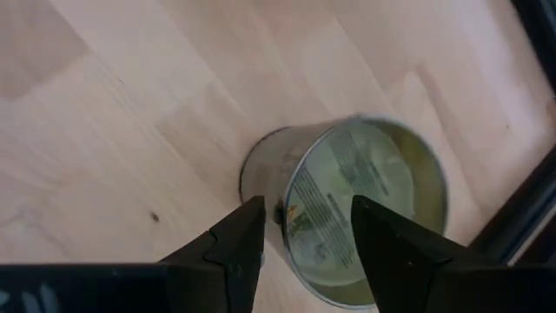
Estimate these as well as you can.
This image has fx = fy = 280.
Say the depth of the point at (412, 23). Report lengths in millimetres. Somewhere near 224 millimetres.
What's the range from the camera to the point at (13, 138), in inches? About 5.8 inches.
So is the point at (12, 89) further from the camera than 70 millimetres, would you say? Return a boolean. true
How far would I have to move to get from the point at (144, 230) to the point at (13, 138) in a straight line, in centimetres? 8.3 centimetres
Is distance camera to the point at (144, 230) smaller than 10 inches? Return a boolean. true
